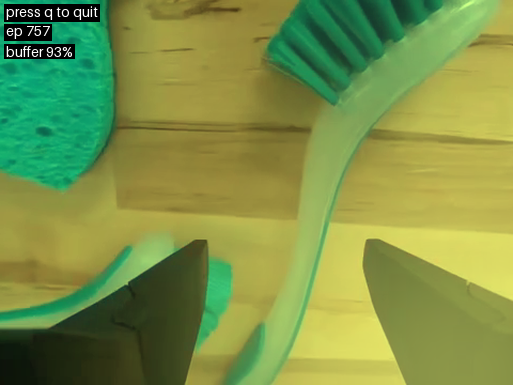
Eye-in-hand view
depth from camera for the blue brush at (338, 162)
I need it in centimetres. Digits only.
13.8
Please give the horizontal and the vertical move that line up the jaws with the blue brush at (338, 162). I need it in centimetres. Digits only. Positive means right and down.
(+2.1, -1.9)
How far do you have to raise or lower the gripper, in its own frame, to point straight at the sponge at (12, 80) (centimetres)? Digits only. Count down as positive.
-5.1
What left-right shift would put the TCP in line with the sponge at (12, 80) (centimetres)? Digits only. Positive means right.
-9.0
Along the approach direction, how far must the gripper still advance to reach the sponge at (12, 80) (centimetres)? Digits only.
1.9
